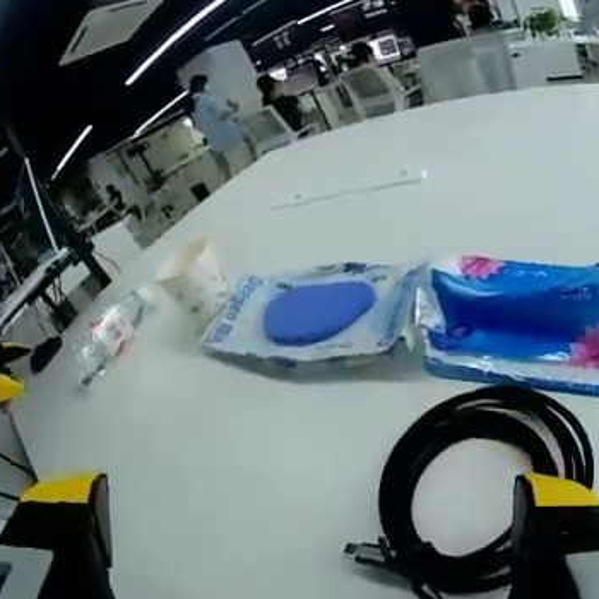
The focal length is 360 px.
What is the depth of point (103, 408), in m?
0.371
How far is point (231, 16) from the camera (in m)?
4.036
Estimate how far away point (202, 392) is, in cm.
31.2
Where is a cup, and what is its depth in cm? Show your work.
Position in the image: (190, 276)
Opposite edges: (177, 302), (218, 263)
Size in pixels = √((218 - 177)² + (302 - 263)²) = 57 px
Real size ≈ 5.8 cm
Depth = focal length × real size / size in pixels = 360 × 5.8 / 57 = 36.6 cm
